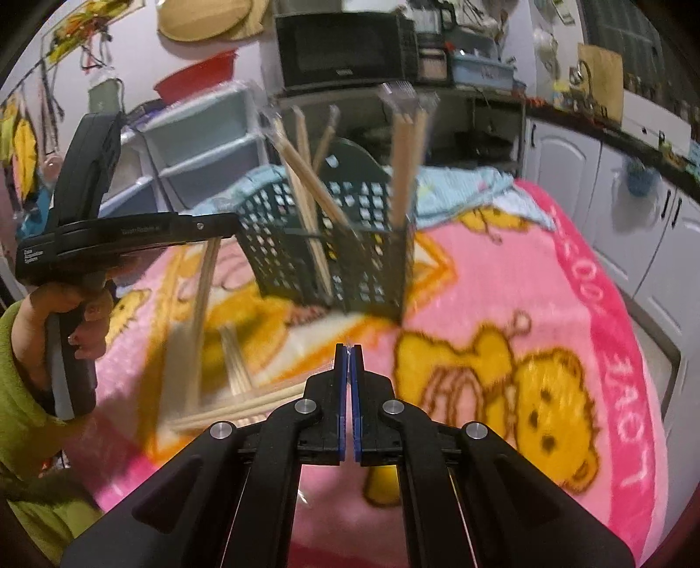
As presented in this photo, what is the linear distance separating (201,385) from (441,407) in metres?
0.229

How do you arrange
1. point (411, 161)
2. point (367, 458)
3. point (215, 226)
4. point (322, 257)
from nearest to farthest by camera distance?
point (367, 458), point (411, 161), point (215, 226), point (322, 257)

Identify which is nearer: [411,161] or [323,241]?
[411,161]

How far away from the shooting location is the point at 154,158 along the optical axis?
59.9 cm

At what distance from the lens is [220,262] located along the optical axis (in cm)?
39.4

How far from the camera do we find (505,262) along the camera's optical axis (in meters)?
0.312

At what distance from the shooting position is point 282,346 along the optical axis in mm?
262

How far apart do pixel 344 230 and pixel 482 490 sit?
0.649ft

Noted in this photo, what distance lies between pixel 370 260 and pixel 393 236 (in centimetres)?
3.4

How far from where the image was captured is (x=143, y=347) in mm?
278

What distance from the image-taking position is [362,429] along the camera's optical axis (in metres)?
0.074

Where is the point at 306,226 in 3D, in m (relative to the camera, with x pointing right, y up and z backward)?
(-0.040, 0.060, -0.258)

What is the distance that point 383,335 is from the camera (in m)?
0.257

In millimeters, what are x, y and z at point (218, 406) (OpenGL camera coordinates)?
(-121, -113, -214)

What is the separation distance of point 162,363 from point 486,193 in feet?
1.918

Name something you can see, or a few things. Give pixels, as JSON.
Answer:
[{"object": "microwave", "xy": [345, 48]}, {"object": "dark green mesh utensil holder", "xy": [350, 245]}]

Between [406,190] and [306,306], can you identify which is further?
[306,306]

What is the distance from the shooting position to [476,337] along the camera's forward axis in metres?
0.237
